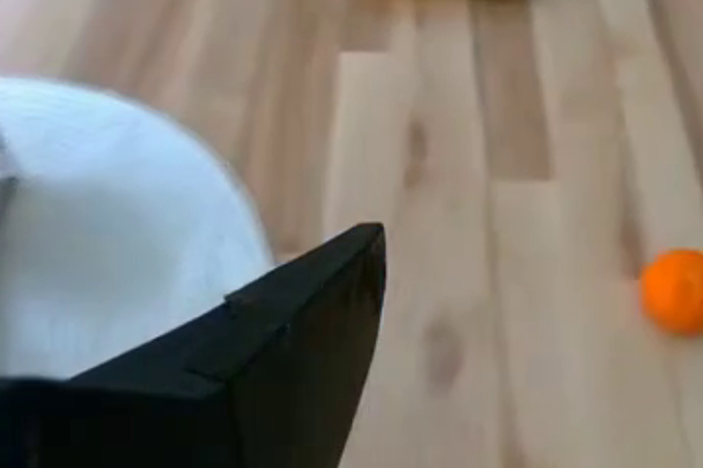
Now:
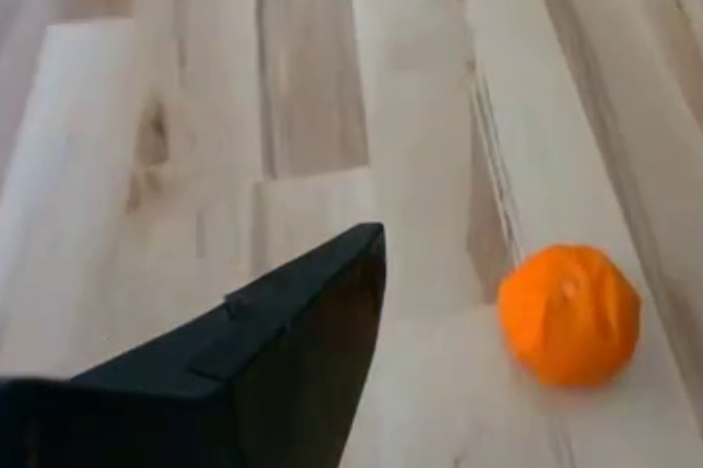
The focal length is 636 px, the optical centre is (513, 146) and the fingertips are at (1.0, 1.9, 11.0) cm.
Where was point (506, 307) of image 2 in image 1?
[648, 283]
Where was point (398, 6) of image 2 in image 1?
[569, 69]
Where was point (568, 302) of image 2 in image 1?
[690, 285]
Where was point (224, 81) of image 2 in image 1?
[457, 107]
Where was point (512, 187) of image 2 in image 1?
[646, 206]
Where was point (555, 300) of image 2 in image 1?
[682, 282]
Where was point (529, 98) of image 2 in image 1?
[658, 148]
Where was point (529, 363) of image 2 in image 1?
[660, 320]
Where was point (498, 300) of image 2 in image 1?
[642, 278]
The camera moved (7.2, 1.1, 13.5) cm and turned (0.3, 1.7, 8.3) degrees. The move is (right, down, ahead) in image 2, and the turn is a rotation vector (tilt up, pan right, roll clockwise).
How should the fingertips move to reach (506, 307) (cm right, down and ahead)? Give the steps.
Match in image 1: (648, 283)
Lens distortion: small
Without the rotation = (648, 283) rotated by (-0.3, -1.7, -8.3) degrees = (647, 266)
Parallax in x = 647 - 506 = 141 px
Pixels from centre = 647 - 513 = 134 px
Depth = (focal length · move right - pixels from centre · move ahead) / parallax = (636 · 7.2 - 134 · 13.5) / 141 = (4579.2 - 1809) / 141 = 2770.2 / 141 = 19.6 cm
Right of the camera = (x - centre x) · depth / focal length = (506 - 513) · 19.6 / 636 = -0.2 cm
Down from the camera = (y - centre y) · depth / focal length = (307 - 146) · 19.6 / 636 = 5.0 cm
Offset = (right, down, depth) - fingertips = (-0.2, 5.0, 19.6) - (1.0, 1.9, 11.0) = (-1.2, 3.1, 8.6) cm
Between the fingers? no
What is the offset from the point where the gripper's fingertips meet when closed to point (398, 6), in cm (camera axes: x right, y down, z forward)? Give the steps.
Match in image 1: (569, 69)
Lens distortion: small
Without the rotation = (569, 69) rotated by (-0.3, -1.7, -8.3) degrees = (539, 67)
Parallax in x = 539 - 398 = 141 px
Pixels from centre = 539 - 513 = 26 px
Depth = (focal length · move right - pixels from centre · move ahead) / parallax = (636 · 7.2 - 26 · 13.5) / 141 = (4579.2 - 351) / 141 = 4228.2 / 141 = 30.0 cm
Right of the camera = (x - centre x) · depth / focal length = (398 - 513) · 30.0 / 636 = -5.4 cm
Down from the camera = (y - centre y) · depth / focal length = (6 - 146) · 30.0 / 636 = -6.6 cm
Offset = (right, down, depth) - fingertips = (-5.4, -6.6, 30.0) - (1.0, 1.9, 11.0) = (-6.4, -8.5, 19.0) cm
Between the fingers? no
